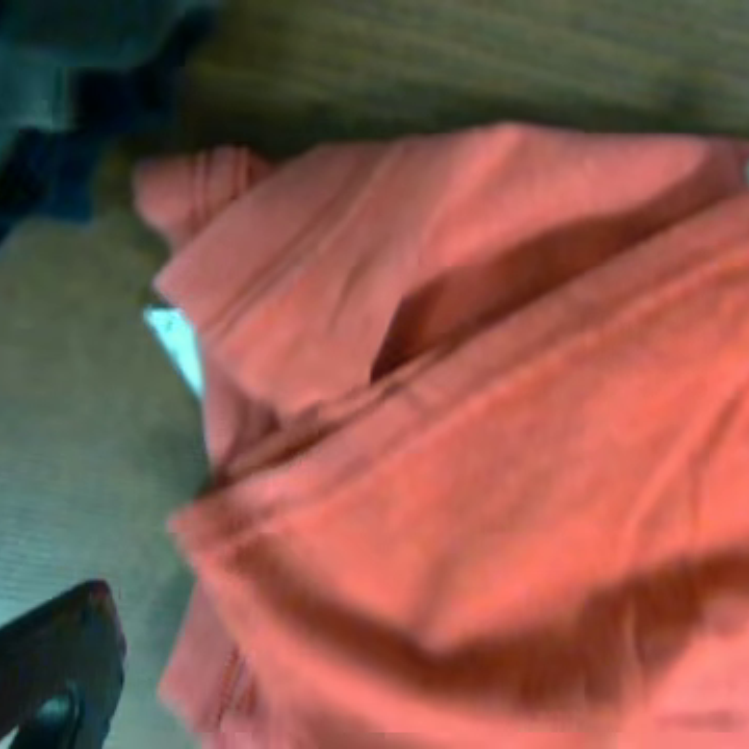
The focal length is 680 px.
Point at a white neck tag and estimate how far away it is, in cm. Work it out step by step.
Pixel: (173, 344)
Opposite edges: (157, 307), (203, 379)
Apparent span = √((203 - 157)² + (379 - 307)²) = 85 px
Actual span ≈ 2.2 cm
Depth = focal length · actual span / apparent span = 680 · 2.2 / 85 = 17.6 cm
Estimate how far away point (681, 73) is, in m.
0.183
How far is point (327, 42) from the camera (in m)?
0.174
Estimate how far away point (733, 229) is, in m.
0.166
